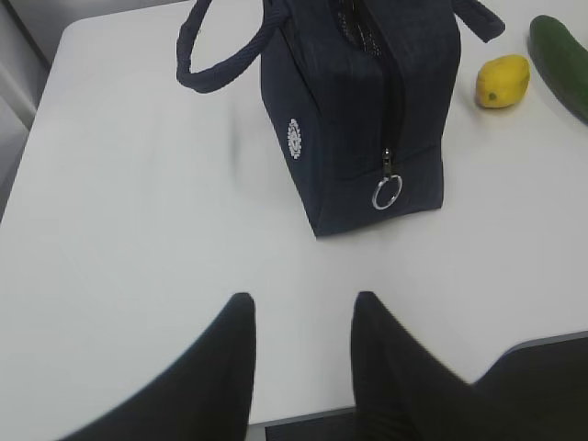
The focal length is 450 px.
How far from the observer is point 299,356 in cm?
28.3

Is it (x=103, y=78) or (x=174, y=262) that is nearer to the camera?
(x=174, y=262)

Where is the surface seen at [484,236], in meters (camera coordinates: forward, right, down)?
(0.318, 0.133, 0.022)

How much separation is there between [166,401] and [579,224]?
0.329 meters

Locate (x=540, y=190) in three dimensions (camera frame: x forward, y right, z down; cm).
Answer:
(33.6, 18.2, -1.1)

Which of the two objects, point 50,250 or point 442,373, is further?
point 50,250

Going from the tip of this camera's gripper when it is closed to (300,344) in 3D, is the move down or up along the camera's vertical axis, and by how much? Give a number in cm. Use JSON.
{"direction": "down", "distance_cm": 5.3}

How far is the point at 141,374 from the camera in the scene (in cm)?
28.9

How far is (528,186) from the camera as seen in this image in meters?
0.339

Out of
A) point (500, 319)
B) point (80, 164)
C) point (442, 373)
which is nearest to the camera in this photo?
point (442, 373)

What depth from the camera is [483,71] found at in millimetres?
379

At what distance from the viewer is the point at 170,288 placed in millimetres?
322

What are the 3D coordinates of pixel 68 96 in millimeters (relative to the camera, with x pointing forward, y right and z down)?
(469, -232, -113)

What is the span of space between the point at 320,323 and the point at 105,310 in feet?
0.496

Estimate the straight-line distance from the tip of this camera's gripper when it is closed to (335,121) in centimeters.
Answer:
15.8

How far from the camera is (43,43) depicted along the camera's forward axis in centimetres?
56.1

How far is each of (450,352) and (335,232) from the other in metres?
0.106

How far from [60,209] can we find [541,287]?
0.367m

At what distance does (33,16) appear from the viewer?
1.788ft

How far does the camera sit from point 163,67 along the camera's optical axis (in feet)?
1.572

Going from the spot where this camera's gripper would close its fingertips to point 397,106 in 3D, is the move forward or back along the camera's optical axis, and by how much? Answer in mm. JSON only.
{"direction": "forward", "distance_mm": 132}

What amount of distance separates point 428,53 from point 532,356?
18.4cm

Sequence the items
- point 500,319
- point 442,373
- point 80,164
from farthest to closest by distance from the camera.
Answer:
point 80,164 > point 500,319 > point 442,373

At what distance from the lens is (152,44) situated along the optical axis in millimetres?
505

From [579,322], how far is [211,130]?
316 mm

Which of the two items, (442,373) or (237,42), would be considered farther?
(237,42)

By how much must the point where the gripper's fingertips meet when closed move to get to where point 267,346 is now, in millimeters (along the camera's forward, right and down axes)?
(169, -19, 55)
